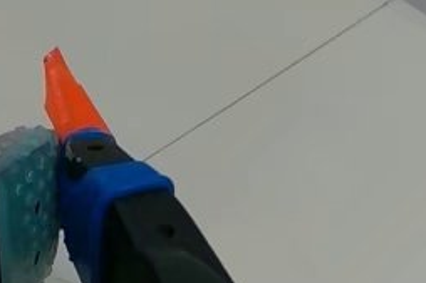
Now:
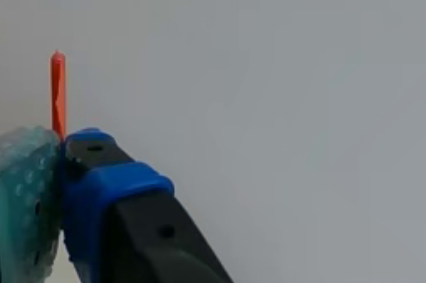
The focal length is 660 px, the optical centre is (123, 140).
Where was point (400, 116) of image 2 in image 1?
out of view
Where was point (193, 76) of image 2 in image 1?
out of view
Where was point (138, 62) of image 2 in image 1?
out of view
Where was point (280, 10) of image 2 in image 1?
out of view
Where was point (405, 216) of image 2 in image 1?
out of view
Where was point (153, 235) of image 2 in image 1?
on the gripper
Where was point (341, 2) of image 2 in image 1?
out of view
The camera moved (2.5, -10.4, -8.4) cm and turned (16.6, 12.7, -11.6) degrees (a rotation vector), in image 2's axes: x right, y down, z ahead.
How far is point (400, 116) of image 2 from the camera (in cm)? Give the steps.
Match in image 1: out of view, so can't triangulate
Estimated depth ≈ 55.1 cm
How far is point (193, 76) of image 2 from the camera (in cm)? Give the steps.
Match in image 1: out of view, so can't triangulate
Estimated depth ≈ 67.3 cm
